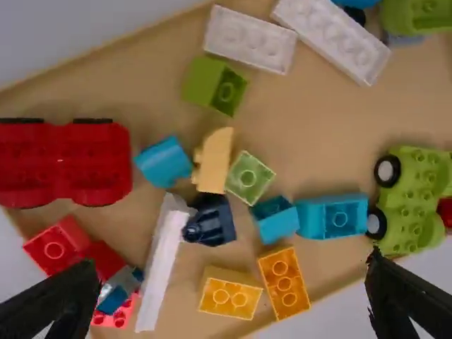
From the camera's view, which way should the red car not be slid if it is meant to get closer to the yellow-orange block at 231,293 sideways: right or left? Left
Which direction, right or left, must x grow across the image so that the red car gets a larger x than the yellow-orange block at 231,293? Left
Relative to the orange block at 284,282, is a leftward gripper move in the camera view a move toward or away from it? Away from
